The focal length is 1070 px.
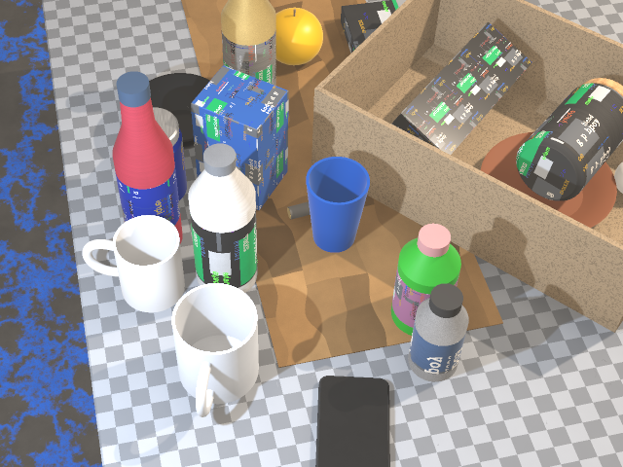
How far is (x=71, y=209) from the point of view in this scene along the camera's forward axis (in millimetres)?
1182

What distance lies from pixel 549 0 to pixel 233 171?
62.3cm

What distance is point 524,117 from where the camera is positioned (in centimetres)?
128.1

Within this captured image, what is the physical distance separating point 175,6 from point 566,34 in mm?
502

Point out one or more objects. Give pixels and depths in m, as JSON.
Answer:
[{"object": "jar", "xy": [576, 139], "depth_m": 1.114}, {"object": "bottle", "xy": [422, 272], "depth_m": 1.016}, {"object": "mug", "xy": [216, 330], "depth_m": 1.074}]

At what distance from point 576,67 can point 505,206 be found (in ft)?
0.85

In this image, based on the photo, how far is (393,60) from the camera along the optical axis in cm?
127.1

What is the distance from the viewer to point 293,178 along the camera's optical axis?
1217mm

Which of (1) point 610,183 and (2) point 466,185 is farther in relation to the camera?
(1) point 610,183

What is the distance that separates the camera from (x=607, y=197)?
118.3 cm

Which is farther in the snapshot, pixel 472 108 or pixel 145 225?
pixel 472 108

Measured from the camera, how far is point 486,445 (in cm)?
102.0

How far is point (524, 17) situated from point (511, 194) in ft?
0.93

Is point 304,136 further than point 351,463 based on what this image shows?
Yes

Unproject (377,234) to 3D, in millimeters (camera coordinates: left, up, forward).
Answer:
(-71, -2, 1170)

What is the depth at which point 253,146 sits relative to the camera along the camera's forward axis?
110.6 cm

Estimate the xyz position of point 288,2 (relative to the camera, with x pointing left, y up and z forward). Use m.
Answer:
(0.030, 0.303, 1.404)

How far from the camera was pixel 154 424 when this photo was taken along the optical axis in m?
1.02
